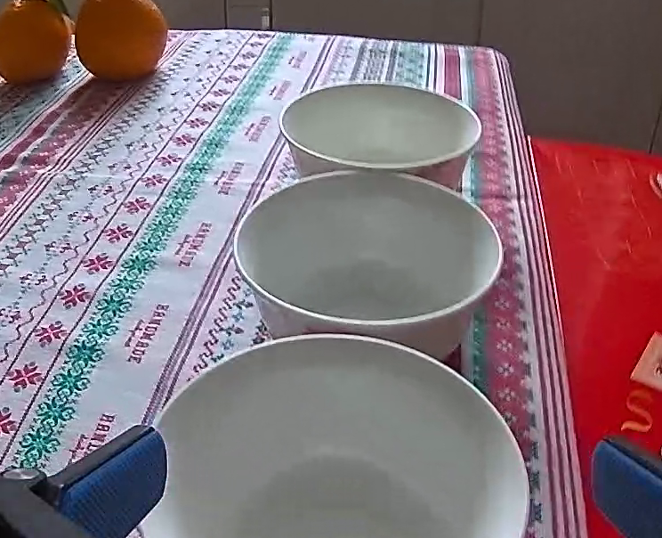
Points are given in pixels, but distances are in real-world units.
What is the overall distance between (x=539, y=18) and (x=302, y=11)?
42.5 centimetres

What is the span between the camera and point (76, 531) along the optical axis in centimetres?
7.6

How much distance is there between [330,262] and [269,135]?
0.17 meters

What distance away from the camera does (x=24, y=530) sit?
0.245 ft

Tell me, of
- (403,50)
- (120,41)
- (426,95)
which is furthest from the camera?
(403,50)

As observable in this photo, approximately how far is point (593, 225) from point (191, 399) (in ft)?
0.93

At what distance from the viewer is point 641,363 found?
0.979 ft

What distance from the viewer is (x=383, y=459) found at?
22.1 centimetres

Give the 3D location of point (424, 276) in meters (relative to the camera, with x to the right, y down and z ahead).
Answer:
(0.043, 0.003, 0.301)

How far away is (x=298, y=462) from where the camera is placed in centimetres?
22.3

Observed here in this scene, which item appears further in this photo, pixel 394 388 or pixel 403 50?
pixel 403 50

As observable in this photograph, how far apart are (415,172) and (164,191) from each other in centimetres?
16.5

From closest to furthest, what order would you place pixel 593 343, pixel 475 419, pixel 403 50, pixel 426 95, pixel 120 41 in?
pixel 475 419 → pixel 593 343 → pixel 426 95 → pixel 120 41 → pixel 403 50

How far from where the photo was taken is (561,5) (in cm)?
106.3

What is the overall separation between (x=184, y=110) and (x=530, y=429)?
0.36 m

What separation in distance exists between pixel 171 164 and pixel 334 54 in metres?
0.23

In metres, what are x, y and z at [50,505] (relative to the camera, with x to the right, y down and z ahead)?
(-0.044, 0.036, 0.092)

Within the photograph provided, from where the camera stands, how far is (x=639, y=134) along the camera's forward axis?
3.904ft

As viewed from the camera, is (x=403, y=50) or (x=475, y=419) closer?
(x=475, y=419)

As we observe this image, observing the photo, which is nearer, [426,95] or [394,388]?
[394,388]

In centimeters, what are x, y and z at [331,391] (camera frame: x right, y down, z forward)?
(0.0, 4.1, 22.0)

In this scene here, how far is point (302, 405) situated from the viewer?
0.722 feet

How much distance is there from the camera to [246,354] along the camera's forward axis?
214 millimetres
